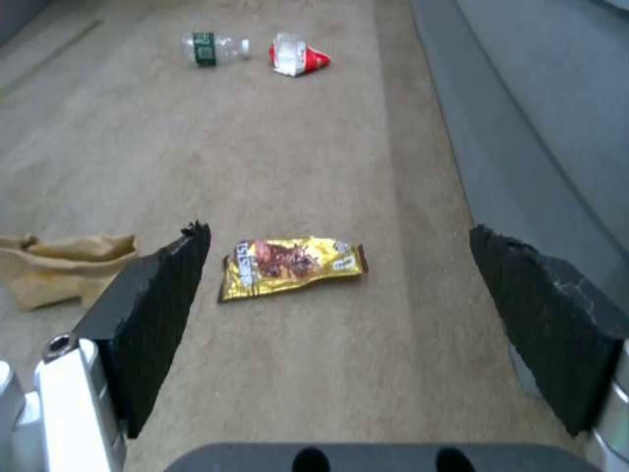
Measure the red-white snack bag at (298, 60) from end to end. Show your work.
Actual size ≈ 11.9 cm
Edges: (273, 44), (313, 70)
Apparent size = √((313 - 273)² + (70 - 44)²) = 48 px
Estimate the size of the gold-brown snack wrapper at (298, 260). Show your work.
Actual size ≈ 19.6 cm
Edges: (224, 272), (363, 250)
Apparent size = √((363 - 224)² + (272 - 250)²) = 141 px
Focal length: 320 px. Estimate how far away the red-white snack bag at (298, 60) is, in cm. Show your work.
Distance = focal length · actual size / apparent size = 320 · 11.9 / 48 = 79.3 cm
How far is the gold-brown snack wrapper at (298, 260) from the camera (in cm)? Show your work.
Distance = focal length · actual size / apparent size = 320 · 19.6 / 141 = 44.5 cm
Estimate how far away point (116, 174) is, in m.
0.60
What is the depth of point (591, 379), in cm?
7.4
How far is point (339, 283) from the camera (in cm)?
44.6
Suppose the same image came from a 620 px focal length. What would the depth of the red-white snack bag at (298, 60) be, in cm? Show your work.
Distance = focal length · actual size / apparent size = 620 · 11.9 / 48 = 153.7 cm
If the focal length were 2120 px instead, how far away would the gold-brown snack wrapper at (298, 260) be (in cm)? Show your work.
Distance = focal length · actual size / apparent size = 2120 · 19.6 / 141 = 294.7 cm
